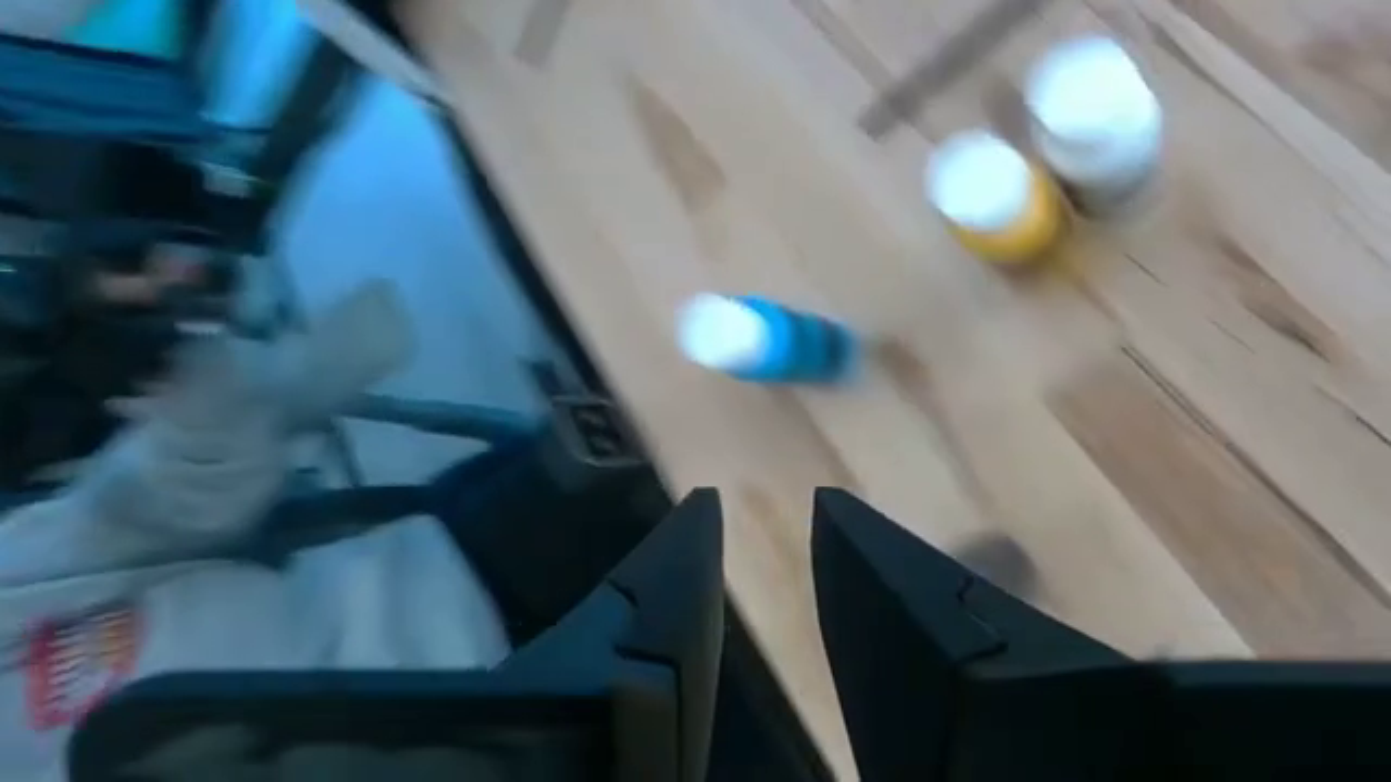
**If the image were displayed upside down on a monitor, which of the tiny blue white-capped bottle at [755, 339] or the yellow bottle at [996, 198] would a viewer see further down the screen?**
The yellow bottle.

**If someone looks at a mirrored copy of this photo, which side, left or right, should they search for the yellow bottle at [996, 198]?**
Left.

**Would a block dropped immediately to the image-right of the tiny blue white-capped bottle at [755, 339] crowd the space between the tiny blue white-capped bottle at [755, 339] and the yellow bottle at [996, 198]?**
Yes.

